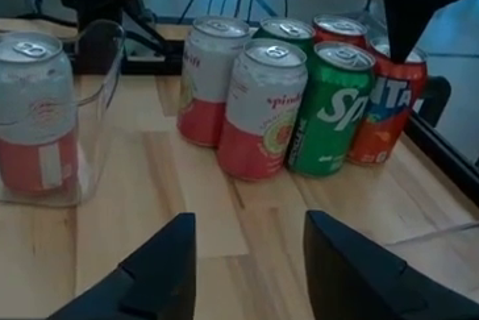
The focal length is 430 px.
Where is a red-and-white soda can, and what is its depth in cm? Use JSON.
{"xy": [217, 36], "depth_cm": 38.4}
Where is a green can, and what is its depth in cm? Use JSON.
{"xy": [341, 75], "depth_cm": 36.4}
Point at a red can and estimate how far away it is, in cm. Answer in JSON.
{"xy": [402, 77], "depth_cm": 38.8}
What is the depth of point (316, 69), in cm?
37.1
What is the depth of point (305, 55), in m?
0.39
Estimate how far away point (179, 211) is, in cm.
37.4
